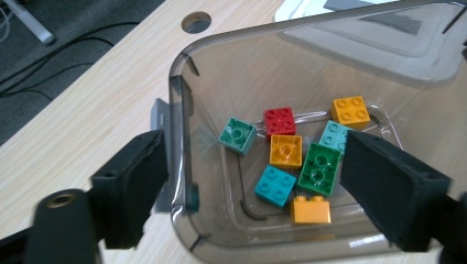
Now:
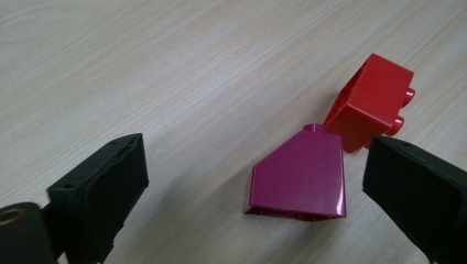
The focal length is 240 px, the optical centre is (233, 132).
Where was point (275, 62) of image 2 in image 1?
out of view
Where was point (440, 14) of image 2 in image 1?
out of view
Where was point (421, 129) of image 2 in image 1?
out of view
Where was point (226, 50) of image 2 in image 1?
out of view
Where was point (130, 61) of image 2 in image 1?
out of view
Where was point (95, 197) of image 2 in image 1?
on the gripper
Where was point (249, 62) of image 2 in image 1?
out of view
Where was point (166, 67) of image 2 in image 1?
out of view
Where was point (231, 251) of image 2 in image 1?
out of view
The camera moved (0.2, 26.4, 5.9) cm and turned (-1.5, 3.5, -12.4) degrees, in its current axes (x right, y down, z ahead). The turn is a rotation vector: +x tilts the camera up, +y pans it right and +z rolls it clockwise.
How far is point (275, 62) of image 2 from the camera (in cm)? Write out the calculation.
Match in image 1: out of view, so can't triangulate
Depth by eye ~ 13.9 cm
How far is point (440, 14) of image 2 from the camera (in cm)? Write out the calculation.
Match in image 1: out of view, so can't triangulate
Depth by eye ~ 15.8 cm
